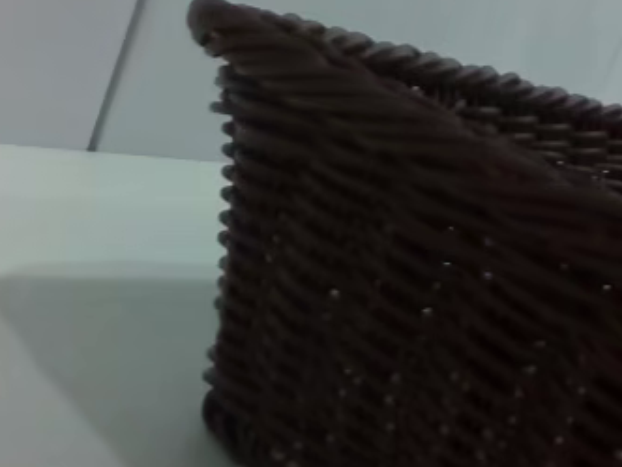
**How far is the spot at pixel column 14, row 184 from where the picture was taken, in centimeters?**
Roughly 46.9 cm.

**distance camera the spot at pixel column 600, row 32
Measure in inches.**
Roughly 27.5 in.

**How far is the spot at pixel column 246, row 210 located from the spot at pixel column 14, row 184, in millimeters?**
Roughly 193 mm.

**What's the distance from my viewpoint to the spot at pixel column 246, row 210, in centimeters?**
Roughly 30.8 cm.

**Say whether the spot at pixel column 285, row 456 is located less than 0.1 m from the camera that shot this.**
Nope.

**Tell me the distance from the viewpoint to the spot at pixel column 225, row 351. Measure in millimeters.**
Roughly 329 mm.

